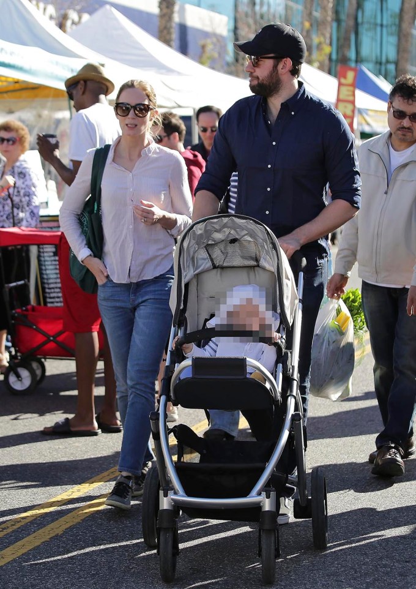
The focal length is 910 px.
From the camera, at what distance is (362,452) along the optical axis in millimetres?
5812

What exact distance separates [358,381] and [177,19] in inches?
1358

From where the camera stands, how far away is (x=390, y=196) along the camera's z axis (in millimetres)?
5473

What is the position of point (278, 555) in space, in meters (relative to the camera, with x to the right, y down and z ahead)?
(0.30, 1.10, 3.88)

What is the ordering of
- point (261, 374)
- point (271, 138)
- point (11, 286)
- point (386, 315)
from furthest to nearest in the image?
point (11, 286), point (386, 315), point (271, 138), point (261, 374)

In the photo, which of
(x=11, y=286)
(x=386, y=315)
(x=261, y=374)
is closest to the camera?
(x=261, y=374)

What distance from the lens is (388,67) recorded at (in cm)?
6209

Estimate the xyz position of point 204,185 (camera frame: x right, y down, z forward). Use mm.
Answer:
(-21, -582, 4875)

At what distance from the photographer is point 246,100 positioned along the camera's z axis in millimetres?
4770

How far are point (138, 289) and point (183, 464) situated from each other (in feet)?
4.60

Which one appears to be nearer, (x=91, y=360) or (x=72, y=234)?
(x=72, y=234)

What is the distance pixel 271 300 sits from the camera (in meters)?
4.24

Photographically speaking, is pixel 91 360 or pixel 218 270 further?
pixel 91 360

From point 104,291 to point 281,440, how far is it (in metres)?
1.71

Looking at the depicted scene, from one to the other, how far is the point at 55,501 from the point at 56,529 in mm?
454

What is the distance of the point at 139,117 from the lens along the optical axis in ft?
16.3

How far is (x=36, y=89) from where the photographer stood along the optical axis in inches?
482

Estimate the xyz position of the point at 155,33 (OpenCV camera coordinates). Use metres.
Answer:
(-2.27, -11.19, 39.31)

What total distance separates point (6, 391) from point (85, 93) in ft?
8.36

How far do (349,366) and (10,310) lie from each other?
10.8ft

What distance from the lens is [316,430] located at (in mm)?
6367

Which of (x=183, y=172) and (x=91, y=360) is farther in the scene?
(x=91, y=360)

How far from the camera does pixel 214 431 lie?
453 centimetres
